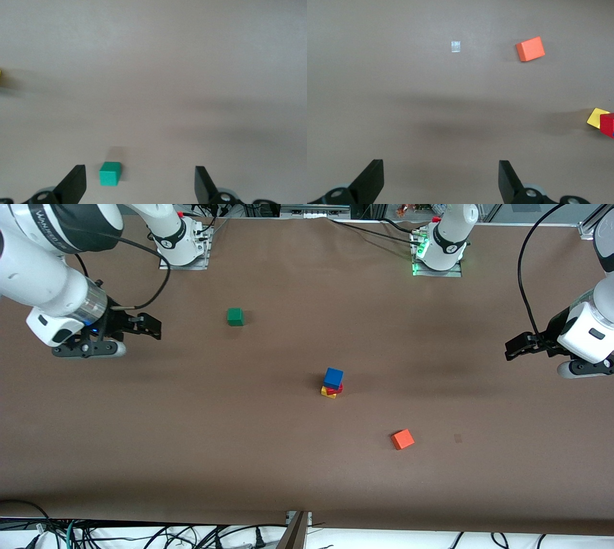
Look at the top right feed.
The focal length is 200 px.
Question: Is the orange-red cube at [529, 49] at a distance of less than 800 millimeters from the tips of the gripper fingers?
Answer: yes

